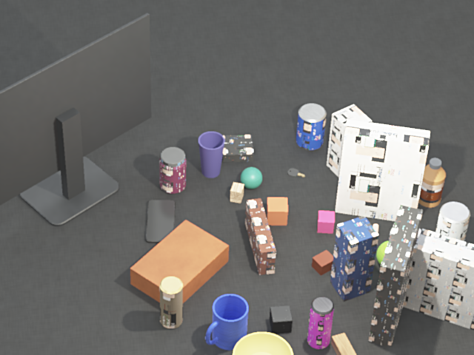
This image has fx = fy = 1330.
Prompt: is the cup located at (211, 153) closer than 2 m to the camera
Answer yes or no.
Response: No

Prompt: If I'm looking through this camera, how far away is the box located at (381, 169)? Round it.
Response: 3.3 m

Prompt: distance camera the block located at (281, 319)
Round it.
Response: 3.1 m

Prompt: What's the range from the camera to the can located at (171, 302)? Round it.
Response: 3.1 m

Prompt: Out of the spot at pixel (187, 318) and the spot at pixel (149, 124), which is closer in?
Response: The spot at pixel (187, 318)

